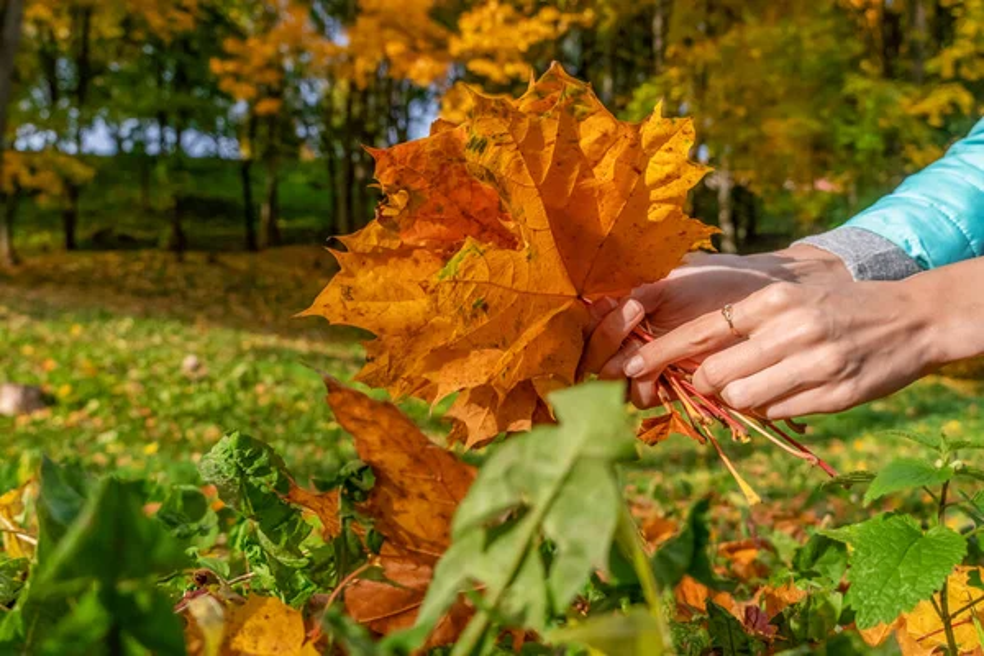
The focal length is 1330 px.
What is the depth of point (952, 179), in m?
1.194
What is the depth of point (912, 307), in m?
0.921
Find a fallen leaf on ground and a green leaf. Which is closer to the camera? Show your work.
Fallen leaf on ground: at (396, 510), depth ~ 65.0 cm
Green leaf: at (538, 510), depth ~ 47.8 cm
Depths: 47.8 < 65.0
Answer: green leaf
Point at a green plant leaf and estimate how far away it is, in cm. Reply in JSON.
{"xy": [261, 514], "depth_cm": 67.3}
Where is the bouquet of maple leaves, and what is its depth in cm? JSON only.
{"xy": [522, 261], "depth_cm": 81.5}
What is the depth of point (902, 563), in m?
0.682
